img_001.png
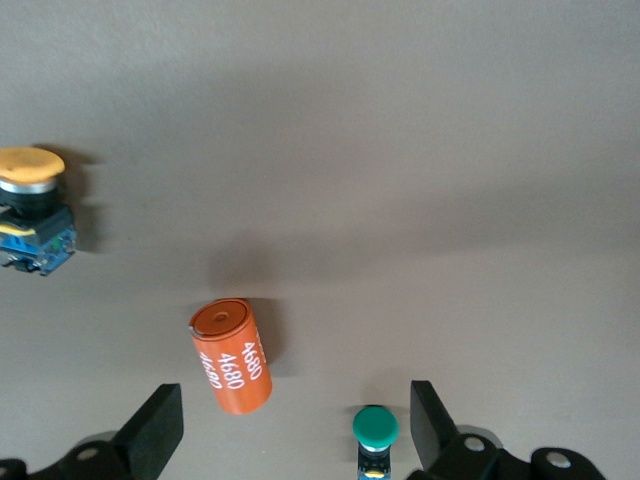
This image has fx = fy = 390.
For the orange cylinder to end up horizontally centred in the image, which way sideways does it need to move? right
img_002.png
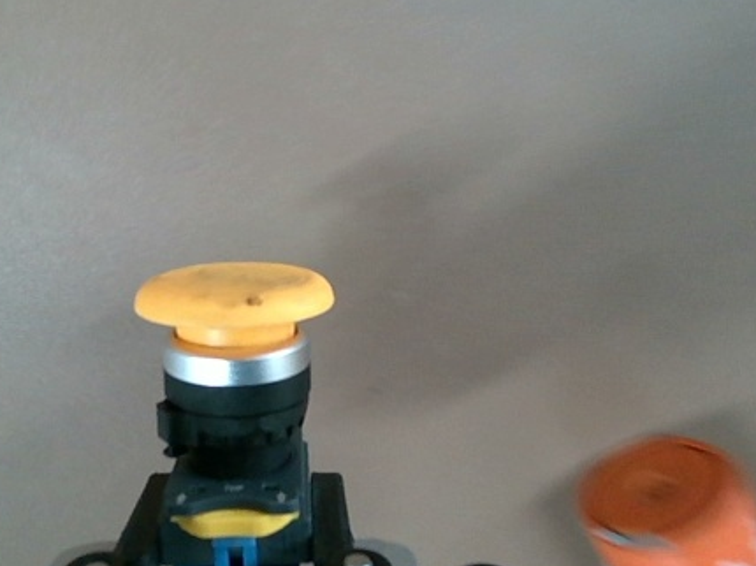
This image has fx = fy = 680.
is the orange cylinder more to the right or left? right
